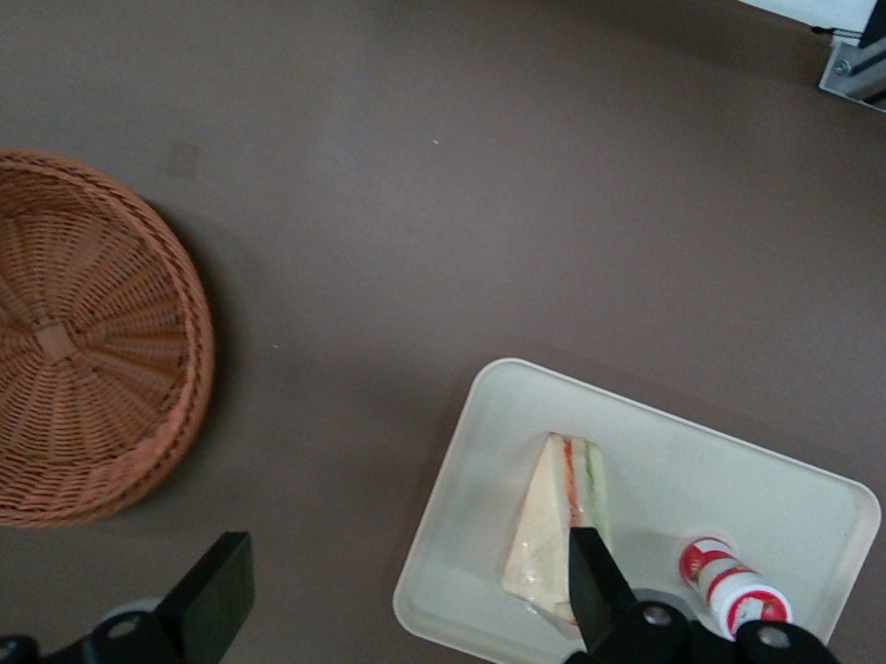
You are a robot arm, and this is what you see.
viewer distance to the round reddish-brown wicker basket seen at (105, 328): 45.2 cm
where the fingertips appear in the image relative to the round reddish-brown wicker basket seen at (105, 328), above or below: below
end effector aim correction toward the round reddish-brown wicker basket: 27.5 cm left, 1.3 cm up
